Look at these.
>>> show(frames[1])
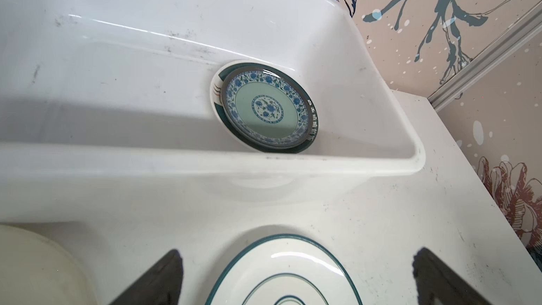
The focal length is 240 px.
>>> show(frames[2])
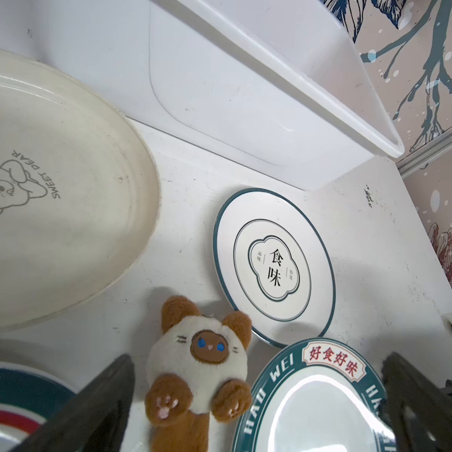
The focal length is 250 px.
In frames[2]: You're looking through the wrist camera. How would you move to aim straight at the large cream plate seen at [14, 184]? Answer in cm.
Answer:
left: 17.3 centimetres / up: 2.8 centimetres
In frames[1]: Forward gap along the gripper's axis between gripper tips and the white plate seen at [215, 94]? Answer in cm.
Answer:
about 26.1 centimetres
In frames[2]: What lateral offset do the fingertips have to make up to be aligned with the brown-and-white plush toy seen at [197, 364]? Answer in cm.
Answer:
left: 4.0 centimetres
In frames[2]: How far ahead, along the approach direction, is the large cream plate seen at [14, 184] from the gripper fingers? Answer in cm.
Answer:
about 11.5 centimetres
